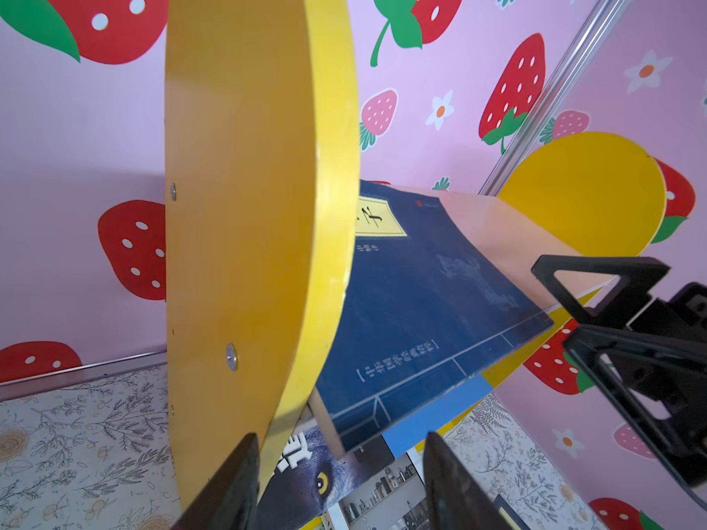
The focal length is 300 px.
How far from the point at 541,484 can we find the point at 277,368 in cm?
77.0

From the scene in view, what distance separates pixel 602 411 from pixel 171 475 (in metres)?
0.818

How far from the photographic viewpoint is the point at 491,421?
683mm

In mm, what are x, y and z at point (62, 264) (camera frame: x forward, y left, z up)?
(375, 382, 0)

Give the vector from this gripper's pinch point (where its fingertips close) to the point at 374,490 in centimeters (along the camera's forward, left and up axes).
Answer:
(34.1, -3.5, -26.3)

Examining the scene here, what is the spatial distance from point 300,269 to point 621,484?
889mm

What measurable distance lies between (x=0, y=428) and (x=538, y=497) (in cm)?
89.7

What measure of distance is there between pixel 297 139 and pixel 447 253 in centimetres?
16.3

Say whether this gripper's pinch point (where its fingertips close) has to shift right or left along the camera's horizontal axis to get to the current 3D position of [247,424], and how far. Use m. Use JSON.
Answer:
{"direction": "left", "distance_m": 0.037}

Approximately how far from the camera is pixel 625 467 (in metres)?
0.603

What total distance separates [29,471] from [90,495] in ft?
0.268

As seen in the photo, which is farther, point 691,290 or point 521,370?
point 521,370

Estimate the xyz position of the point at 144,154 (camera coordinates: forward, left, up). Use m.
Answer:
(0.356, 0.254, 0.124)

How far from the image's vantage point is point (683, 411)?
14.7 cm

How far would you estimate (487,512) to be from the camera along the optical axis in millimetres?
64

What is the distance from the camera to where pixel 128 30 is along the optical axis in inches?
11.49

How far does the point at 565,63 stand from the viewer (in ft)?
2.104

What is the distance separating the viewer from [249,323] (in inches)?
4.01

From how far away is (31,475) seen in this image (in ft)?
1.133

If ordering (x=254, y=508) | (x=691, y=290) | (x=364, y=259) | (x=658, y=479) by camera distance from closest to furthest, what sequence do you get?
1. (x=254, y=508)
2. (x=364, y=259)
3. (x=691, y=290)
4. (x=658, y=479)

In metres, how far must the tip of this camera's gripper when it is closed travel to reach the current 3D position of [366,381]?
0.021

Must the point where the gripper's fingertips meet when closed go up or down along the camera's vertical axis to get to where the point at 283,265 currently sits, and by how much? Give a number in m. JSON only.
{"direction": "up", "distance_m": 0.055}

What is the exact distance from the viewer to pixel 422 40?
0.460m

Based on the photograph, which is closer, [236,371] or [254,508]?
[254,508]

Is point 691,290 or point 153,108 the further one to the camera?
point 153,108

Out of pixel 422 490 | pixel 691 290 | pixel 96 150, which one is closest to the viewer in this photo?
pixel 691 290

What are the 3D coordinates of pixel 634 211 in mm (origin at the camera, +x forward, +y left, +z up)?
(395, -359, 63)
